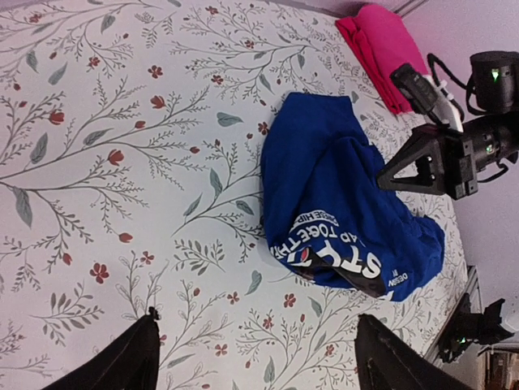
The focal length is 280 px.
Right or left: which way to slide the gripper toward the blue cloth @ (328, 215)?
right
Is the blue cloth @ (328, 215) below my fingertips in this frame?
no
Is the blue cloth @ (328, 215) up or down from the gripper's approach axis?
down
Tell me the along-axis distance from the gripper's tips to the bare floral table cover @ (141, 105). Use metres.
0.205 m
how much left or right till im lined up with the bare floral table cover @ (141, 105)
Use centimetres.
left 11.8 cm
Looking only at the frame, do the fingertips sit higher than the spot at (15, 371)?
yes
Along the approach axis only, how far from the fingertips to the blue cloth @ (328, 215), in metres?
0.172 m
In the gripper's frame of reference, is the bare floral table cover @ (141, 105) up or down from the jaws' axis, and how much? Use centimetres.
up 5.6 cm
